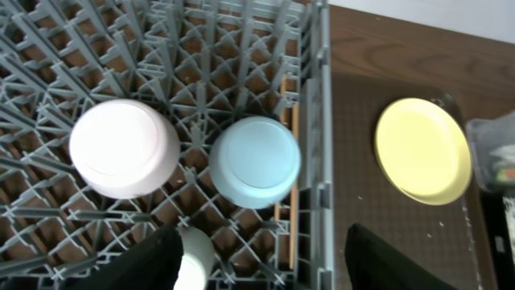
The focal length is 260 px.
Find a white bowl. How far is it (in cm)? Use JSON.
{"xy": [124, 139], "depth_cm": 28.0}
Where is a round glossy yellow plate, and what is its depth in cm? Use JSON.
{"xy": [422, 152], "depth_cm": 45.8}
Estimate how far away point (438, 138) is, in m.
0.471
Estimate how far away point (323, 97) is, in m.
0.338
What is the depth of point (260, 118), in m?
0.318
